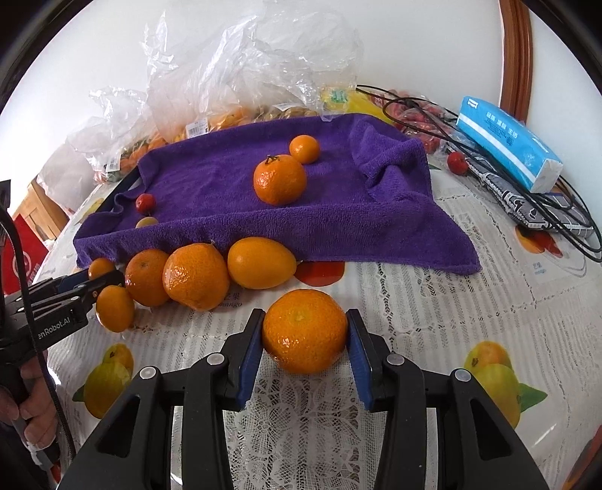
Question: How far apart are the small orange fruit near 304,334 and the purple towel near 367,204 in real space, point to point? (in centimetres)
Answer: 8.1 centimetres

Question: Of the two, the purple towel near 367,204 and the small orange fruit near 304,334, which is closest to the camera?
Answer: The small orange fruit

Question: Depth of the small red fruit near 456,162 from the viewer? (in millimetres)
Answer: 208 millimetres

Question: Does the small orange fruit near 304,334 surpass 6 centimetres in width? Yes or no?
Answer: No

